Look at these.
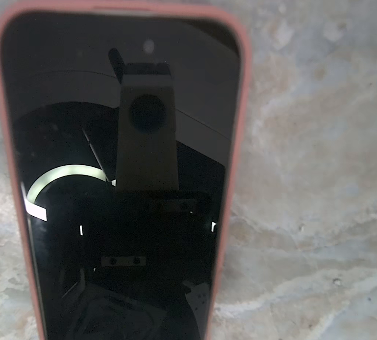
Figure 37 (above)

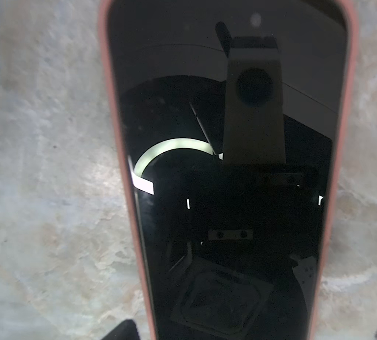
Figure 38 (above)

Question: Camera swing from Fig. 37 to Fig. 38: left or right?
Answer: left

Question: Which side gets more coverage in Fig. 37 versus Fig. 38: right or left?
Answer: right

